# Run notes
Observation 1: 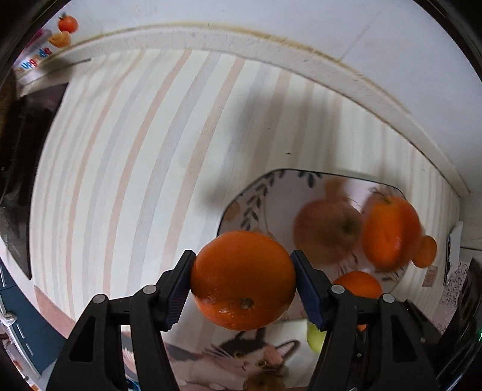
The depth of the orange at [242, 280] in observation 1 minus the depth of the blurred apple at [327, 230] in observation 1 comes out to -105 millimeters.
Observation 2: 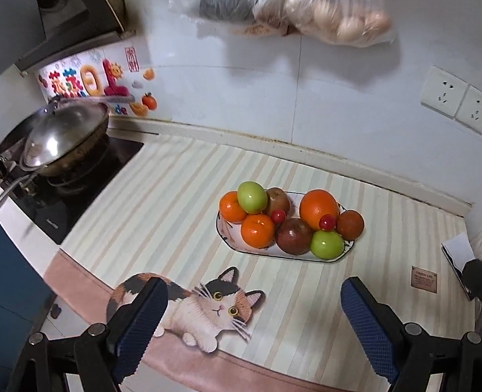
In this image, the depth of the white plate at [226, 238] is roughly 451 millimeters.
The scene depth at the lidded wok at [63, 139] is 491 millimeters.
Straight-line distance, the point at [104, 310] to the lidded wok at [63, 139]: 430 millimeters.
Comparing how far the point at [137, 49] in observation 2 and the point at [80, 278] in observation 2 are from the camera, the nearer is the point at [80, 278] in observation 2.
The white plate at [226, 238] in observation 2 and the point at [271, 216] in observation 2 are 94 millimeters apart.
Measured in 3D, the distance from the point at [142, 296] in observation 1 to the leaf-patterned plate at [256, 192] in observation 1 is 130 millimeters.
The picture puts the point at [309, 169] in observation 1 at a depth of 199 millimeters.
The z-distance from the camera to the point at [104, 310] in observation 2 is 380 millimeters.
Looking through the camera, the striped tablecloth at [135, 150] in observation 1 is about 184 millimeters away.
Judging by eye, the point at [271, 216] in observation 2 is 446 millimeters from the camera.
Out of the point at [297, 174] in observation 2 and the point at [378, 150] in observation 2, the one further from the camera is the point at [297, 174] in observation 2.
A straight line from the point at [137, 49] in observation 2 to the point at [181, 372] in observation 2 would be 757 millimeters long.
